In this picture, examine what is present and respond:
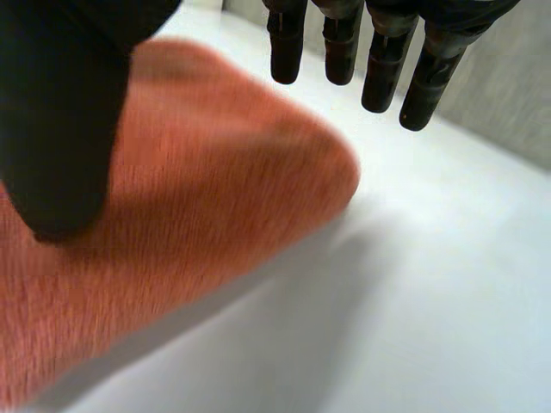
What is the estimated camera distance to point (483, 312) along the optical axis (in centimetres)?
19.5

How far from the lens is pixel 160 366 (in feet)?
0.412

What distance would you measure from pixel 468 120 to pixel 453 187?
0.281 meters

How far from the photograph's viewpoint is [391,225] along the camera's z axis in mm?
241

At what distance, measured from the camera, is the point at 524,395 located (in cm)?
15.7

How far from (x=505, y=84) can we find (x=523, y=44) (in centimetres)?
5.5

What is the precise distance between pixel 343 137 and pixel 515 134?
1.088 ft

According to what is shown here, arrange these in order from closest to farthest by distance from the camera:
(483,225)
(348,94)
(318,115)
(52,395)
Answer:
1. (52,395)
2. (483,225)
3. (318,115)
4. (348,94)

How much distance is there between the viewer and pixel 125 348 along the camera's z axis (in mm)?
128

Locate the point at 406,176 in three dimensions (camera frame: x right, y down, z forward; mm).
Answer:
(125, -25, 316)

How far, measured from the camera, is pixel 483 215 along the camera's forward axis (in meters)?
0.299

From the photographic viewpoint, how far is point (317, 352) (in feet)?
0.479

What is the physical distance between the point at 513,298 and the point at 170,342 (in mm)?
209

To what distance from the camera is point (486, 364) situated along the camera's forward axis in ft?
0.542

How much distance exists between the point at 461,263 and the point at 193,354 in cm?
18.6

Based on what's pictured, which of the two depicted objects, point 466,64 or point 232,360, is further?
point 466,64

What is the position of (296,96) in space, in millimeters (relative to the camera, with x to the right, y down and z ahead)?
(29, -131, 416)

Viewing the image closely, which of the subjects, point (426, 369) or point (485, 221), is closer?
point (426, 369)

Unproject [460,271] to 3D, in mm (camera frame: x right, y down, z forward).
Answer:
(123, 44, 221)

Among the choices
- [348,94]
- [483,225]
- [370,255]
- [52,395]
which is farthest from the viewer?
[348,94]

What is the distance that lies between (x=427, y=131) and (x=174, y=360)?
457 mm

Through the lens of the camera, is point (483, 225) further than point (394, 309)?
Yes

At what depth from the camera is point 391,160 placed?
339 mm
